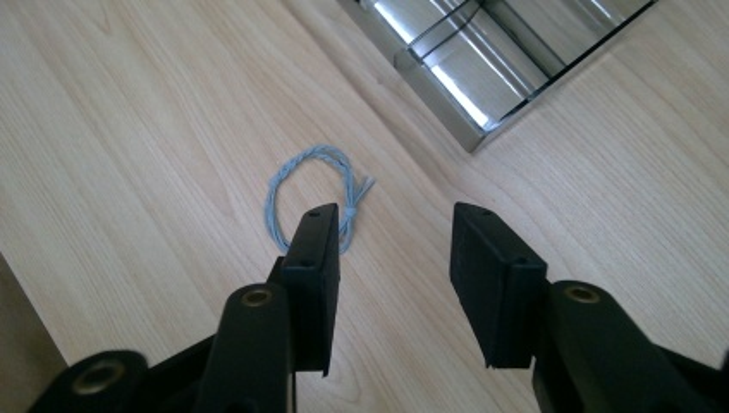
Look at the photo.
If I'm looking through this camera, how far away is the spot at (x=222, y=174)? Close to 21.2 cm.
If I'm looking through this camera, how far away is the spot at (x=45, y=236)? Close to 21.3 cm.
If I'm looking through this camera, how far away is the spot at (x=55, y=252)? Close to 21.2 cm.
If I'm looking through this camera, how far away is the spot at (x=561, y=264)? Close to 19.4 cm.
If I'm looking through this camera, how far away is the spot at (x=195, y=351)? Close to 6.3 cm.
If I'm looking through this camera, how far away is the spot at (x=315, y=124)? Close to 21.2 cm.
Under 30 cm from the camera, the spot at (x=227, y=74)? yes
